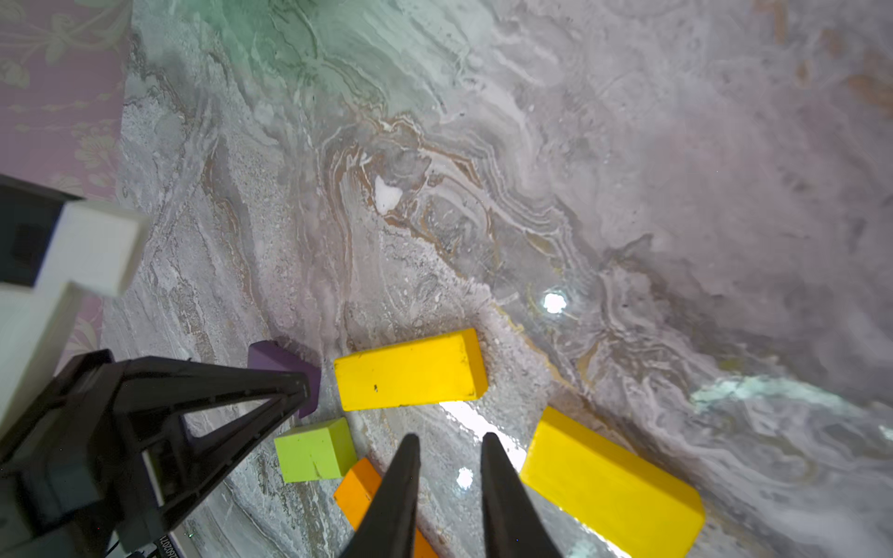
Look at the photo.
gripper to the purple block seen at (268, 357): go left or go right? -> Left
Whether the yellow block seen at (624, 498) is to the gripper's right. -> Yes
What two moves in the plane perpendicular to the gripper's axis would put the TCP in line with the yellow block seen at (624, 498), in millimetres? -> Right: 67mm, down: 37mm
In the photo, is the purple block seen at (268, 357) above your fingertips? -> Yes
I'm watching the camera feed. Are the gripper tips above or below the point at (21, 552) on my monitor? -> Above
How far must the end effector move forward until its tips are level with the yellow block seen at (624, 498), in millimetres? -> 9mm
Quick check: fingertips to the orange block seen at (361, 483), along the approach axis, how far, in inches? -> 2.0in
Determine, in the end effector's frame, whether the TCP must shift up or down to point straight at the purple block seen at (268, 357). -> Down
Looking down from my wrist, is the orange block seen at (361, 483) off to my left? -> Yes
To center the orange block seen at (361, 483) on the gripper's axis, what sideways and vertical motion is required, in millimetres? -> Left: 52mm, down: 99mm
